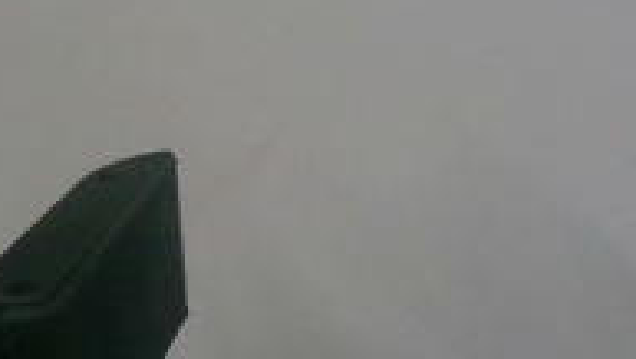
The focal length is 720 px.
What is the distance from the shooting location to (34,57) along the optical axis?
22.7 cm

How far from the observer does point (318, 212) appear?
17.8 centimetres

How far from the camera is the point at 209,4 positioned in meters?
0.238

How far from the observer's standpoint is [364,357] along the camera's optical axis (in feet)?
0.498

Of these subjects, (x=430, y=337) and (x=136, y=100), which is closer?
(x=430, y=337)

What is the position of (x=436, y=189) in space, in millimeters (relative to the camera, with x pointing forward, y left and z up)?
(180, -30, -2)

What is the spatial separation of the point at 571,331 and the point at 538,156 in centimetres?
5.1

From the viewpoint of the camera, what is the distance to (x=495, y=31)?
0.219 metres

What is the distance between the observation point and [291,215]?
178 millimetres

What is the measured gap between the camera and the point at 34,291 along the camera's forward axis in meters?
0.068

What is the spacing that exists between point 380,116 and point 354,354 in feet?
0.235

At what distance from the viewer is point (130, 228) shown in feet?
0.267

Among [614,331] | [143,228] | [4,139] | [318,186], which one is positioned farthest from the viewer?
[4,139]

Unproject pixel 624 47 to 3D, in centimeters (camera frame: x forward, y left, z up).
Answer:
(20.9, -9.2, 4.0)

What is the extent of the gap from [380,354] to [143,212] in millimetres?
82

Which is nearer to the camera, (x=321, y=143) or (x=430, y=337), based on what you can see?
(x=430, y=337)

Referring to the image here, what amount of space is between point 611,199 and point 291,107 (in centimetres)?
8.9

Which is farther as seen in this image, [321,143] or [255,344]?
[321,143]

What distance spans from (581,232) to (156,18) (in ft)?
0.491

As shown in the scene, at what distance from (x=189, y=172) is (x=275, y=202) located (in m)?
0.026

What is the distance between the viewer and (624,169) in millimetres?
179

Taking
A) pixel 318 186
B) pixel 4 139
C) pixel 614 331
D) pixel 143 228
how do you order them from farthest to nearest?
pixel 4 139
pixel 318 186
pixel 614 331
pixel 143 228

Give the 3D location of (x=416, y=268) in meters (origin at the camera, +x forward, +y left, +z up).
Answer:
(0.165, -0.023, -0.020)
